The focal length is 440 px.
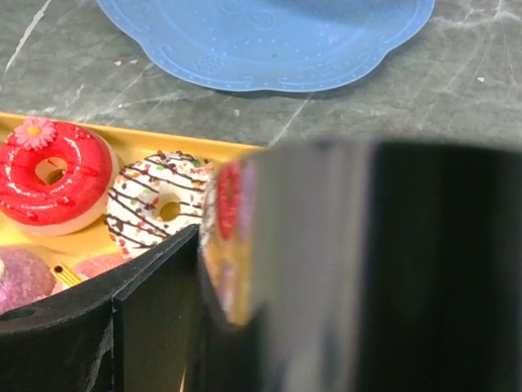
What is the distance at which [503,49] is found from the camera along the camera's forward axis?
0.33m

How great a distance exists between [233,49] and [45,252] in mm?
181

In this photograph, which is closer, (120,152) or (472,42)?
(120,152)

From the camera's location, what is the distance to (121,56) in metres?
0.33

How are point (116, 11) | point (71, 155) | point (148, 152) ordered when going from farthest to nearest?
1. point (116, 11)
2. point (148, 152)
3. point (71, 155)

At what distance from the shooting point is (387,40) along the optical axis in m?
0.32

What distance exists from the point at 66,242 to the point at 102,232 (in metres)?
0.02

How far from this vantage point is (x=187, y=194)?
0.26 meters

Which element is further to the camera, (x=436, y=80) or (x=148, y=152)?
(x=436, y=80)

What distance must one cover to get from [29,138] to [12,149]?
13 mm

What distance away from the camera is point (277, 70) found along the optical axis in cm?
31.2

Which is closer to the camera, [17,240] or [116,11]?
[17,240]

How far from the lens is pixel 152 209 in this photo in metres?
0.26

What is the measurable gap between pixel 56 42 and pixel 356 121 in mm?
223

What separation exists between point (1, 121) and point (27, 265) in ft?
0.33

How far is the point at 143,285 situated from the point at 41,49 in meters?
0.29

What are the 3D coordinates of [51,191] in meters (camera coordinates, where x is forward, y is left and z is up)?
(0.258, 0.115, 0.003)

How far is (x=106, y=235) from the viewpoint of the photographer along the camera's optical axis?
27.5 cm

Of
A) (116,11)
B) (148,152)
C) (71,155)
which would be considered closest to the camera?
(71,155)

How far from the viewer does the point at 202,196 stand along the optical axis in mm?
253

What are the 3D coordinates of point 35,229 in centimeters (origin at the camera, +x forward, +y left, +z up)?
(26.0, 12.5, -1.8)

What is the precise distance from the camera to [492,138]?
1.000 feet

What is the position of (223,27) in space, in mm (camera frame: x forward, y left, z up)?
(330, 28, 126)
